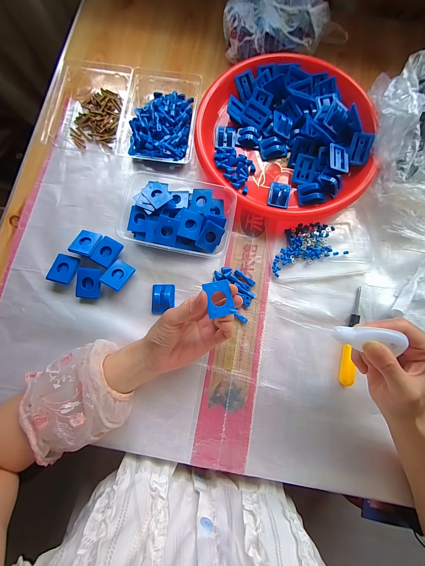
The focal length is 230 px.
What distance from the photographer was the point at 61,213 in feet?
1.244

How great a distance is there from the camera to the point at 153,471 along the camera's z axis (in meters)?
0.313

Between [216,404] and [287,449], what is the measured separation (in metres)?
0.115

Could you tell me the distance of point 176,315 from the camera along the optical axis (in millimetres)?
270

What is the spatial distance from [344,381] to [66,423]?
35.6 cm

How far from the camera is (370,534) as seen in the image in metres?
1.106

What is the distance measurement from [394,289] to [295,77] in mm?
401

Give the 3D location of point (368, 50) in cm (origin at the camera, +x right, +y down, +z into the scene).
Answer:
(30.7, -45.9, 45.8)

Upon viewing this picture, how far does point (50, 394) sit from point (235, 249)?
307 mm

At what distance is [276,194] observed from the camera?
1.247ft

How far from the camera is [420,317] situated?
34.9 cm

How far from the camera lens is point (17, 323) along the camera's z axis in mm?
344

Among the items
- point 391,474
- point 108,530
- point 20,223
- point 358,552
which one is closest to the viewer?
point 108,530

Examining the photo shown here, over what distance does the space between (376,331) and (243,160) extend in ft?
1.059

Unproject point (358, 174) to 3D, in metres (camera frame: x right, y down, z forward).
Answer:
(0.240, -0.179, 0.381)

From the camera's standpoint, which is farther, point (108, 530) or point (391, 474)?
point (391, 474)

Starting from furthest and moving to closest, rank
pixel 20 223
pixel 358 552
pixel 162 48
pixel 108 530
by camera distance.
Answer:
pixel 358 552 → pixel 162 48 → pixel 20 223 → pixel 108 530

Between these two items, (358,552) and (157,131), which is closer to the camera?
(157,131)

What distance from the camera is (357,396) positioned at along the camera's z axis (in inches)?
13.29

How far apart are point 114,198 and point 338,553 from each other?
1.832m

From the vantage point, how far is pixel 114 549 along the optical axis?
21.3cm

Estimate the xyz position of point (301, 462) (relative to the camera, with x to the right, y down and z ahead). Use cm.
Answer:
(12.3, 24.8, 32.1)
